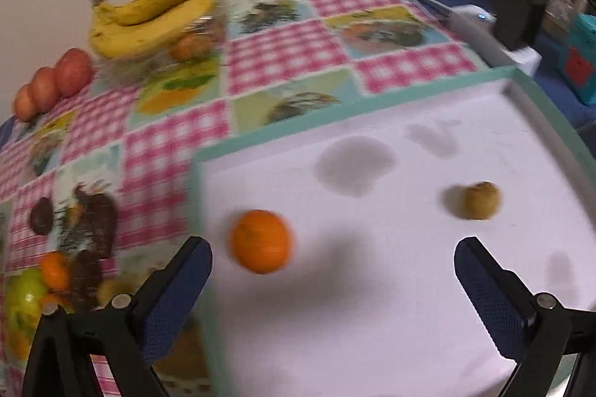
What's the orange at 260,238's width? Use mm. Around 36 mm
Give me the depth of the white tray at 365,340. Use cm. Around 14.0 cm
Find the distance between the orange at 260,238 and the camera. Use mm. Around 151 mm
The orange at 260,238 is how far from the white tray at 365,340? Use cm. Around 8.4 cm
